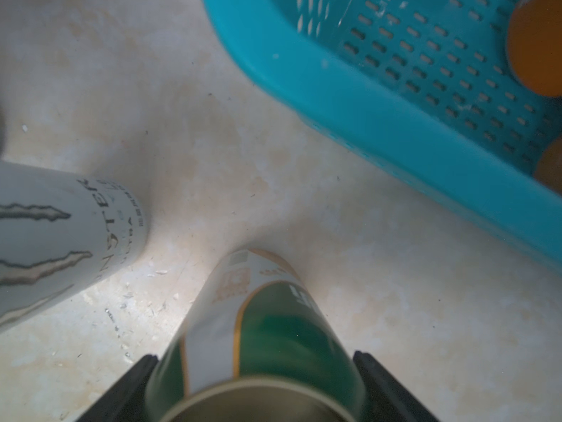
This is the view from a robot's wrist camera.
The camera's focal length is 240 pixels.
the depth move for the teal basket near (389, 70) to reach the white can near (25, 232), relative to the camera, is closer
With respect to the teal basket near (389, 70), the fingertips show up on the left side of the frame.
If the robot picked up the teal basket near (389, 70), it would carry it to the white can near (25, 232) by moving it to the left in the frame.
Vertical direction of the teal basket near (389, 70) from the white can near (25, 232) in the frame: up
